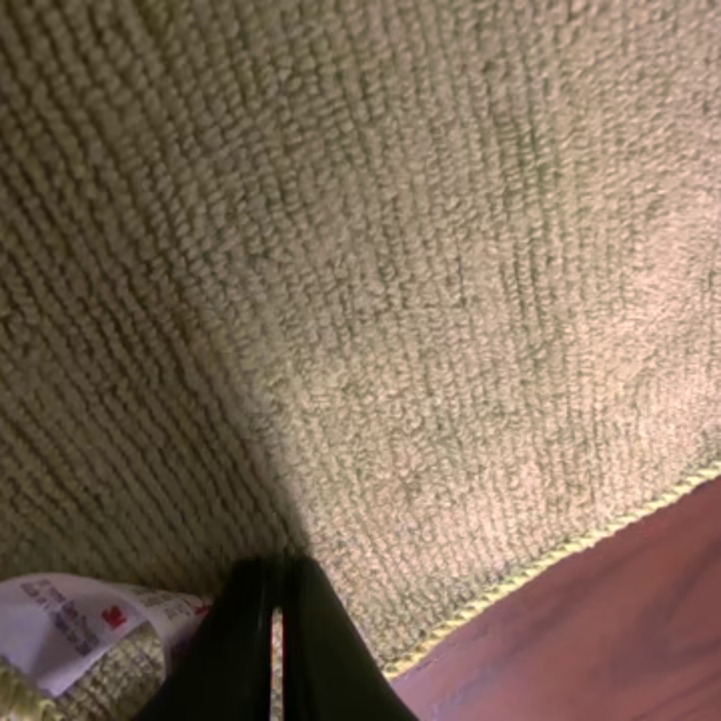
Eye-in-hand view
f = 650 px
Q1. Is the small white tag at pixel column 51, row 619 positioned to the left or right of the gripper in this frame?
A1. left

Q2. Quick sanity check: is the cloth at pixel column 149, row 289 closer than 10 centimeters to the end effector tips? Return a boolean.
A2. true

